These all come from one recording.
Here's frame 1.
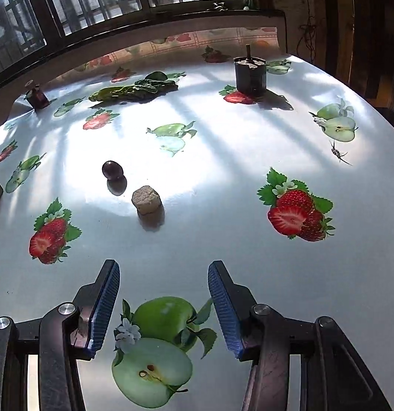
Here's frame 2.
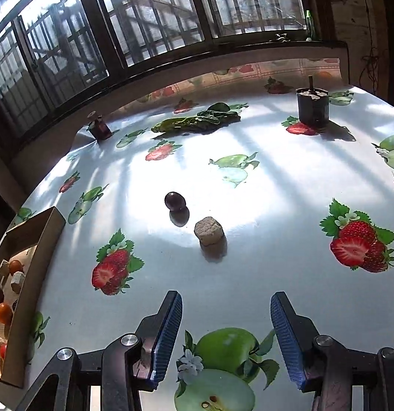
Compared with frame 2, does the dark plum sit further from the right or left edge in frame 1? Right.
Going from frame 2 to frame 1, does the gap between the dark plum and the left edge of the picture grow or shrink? Shrink.
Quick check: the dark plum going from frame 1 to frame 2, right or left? Right.
